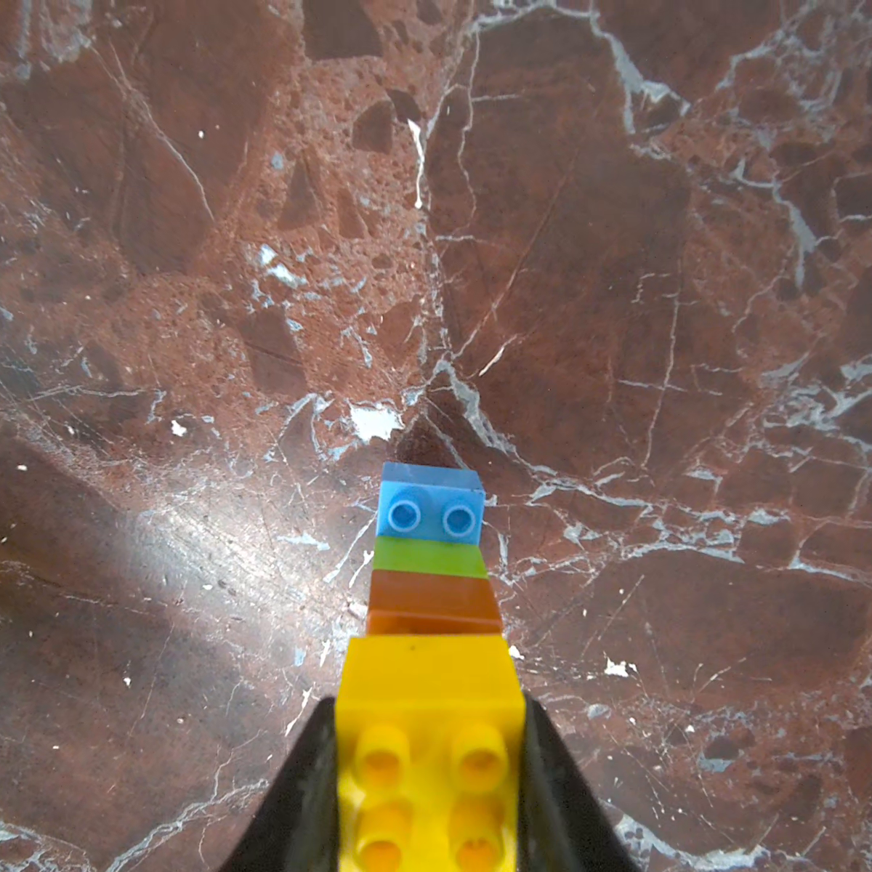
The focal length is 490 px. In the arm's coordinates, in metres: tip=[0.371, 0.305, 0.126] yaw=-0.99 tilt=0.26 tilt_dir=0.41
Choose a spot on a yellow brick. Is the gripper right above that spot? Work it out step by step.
Yellow brick: at (429, 706)
Spot straight below the gripper: (429, 718)
Error right in the image ≈ -0.001 m
Error up in the image ≈ 0.011 m
Image right, in the arm's axes = (cos(yaw), sin(yaw)) = (cos(-0.99), sin(-0.99)) = (0.549, -0.836)
Image up, in the arm's axes = (-sin(yaw), cos(yaw)) = (0.836, 0.549)
Move = error right × image right + error up × image up = -0.001 × (0.549, -0.836) + 0.011 × (0.836, 0.549) = (0.009, 0.007) m
New position = tip + move = (0.371, 0.305) + (0.009, 0.007) = (0.380, 0.312) m
Length of the move = √(0.009² + 0.007²) = 0.011 m
Lined up (within 0.02 m)? 0.011 < 0.02, so yes
